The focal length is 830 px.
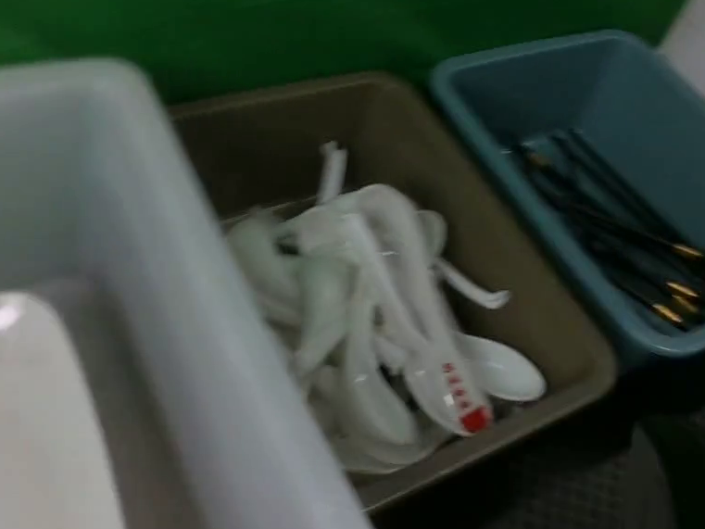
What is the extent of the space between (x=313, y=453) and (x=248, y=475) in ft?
0.19

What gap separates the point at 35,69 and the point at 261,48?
0.15 meters

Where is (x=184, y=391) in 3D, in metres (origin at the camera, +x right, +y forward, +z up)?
(-0.093, 0.469, -0.071)

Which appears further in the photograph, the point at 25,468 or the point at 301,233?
the point at 301,233

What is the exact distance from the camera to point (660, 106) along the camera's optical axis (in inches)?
28.74

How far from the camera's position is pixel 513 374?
50.4 centimetres

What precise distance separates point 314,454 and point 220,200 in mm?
271

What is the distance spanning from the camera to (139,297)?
503 mm

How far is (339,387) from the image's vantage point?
0.47 meters

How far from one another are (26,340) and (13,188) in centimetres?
9.0

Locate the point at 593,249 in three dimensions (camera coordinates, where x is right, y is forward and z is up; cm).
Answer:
(19.3, 66.5, 1.2)

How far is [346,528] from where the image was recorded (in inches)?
14.02

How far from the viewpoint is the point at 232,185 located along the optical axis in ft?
1.95

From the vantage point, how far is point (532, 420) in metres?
0.45

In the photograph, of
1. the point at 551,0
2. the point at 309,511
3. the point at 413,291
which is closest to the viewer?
the point at 309,511

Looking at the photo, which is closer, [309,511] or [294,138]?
[309,511]

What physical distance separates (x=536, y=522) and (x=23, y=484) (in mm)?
292

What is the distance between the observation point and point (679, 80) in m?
0.71

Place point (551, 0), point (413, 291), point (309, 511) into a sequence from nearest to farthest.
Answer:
point (309, 511), point (413, 291), point (551, 0)

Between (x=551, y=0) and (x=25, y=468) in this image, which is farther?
(x=551, y=0)

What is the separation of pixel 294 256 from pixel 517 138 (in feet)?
0.95

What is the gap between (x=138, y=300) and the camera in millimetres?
507

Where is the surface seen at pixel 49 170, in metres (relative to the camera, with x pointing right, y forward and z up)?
(-0.172, 0.484, 0.054)
